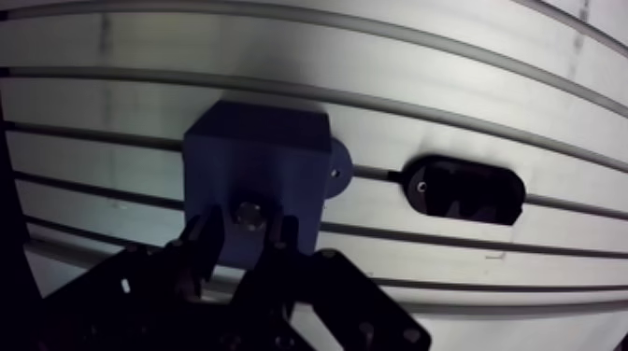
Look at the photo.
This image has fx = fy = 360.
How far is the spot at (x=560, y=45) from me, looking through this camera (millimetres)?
202
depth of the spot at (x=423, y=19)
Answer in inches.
8.0
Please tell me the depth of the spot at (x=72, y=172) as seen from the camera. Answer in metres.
0.255
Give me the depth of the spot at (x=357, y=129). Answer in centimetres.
23.9
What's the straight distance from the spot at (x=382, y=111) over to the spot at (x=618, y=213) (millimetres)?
291
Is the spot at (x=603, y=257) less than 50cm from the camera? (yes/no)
yes
